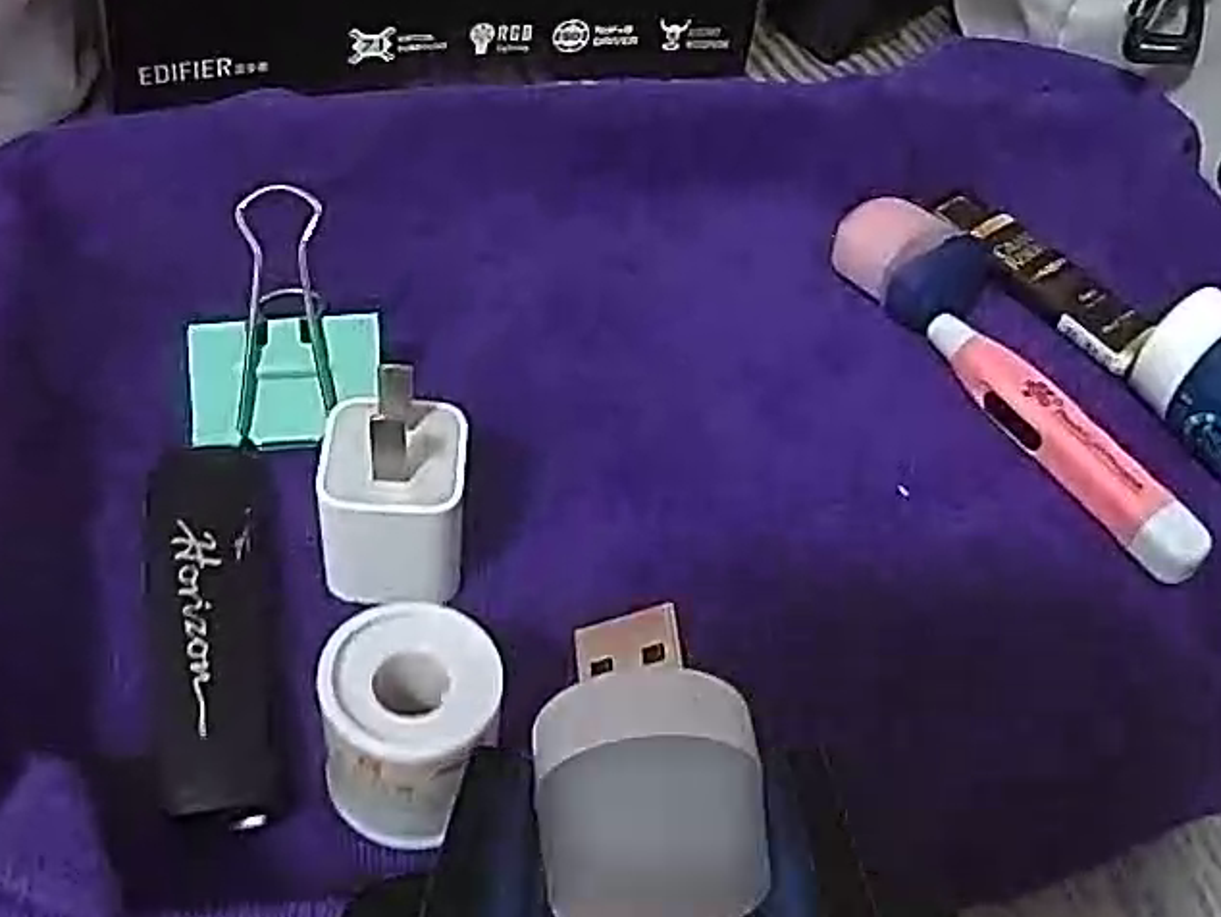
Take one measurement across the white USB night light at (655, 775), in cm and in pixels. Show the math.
Real size ≈ 2.3 cm
Edges: (534, 788), (762, 764)
Size in the image = √((762 - 534)² + (788 - 764)²) = 229 px
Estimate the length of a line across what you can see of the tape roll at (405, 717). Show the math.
Real size ≈ 2.5 cm
Edges: (324, 728), (493, 728)
Size in the image = 493 - 324 = 169 px
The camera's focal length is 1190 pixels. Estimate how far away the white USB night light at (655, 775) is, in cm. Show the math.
Depth = focal length × real size / size in the image = 1190 × 2.3 / 229 = 12.0 cm
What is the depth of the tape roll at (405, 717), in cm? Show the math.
Depth = focal length × real size / size in the image = 1190 × 2.5 / 169 = 17.6 cm
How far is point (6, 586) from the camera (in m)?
0.187
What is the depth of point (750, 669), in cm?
22.2
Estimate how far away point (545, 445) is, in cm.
25.4
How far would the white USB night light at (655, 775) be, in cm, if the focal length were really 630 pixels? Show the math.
Depth = focal length × real size / size in the image = 630 × 2.3 / 229 = 6.3 cm
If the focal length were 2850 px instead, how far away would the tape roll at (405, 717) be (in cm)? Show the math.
Depth = focal length × real size / size in the image = 2850 × 2.5 / 169 = 42.2 cm
